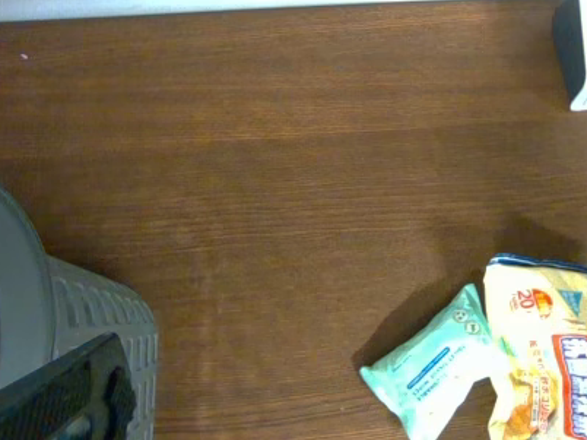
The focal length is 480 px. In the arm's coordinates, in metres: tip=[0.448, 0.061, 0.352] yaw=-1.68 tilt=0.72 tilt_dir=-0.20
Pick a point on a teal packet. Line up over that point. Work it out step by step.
Teal packet: pixel (419, 379)
Going straight down, the gripper lands at: (335, 325)
Error right in the picture ≈ 0.074 m
Error up in the picture ≈ -0.045 m
Picture right, in the arm's axes = (cos(yaw), sin(yaw)) = (cos(-1.68), sin(-1.68)) = (-0.109, -0.994)
Picture up, in the arm's axes = (-sin(yaw), cos(yaw)) = (0.994, -0.109)
Move = error right * picture right + error up * picture up = 0.074 * (-0.109, -0.994) + (-0.045) * (0.994, -0.109) = (-0.053, -0.069) m
Goal = tip + move = (0.448, 0.061) + (-0.053, -0.069) = (0.395, -0.008) m
Length of the move = sqrt((-0.053)^2 + (-0.069)^2) = 0.087 m
Lined up already (within 0.02 m)? 0.087 >= 0.02, so no
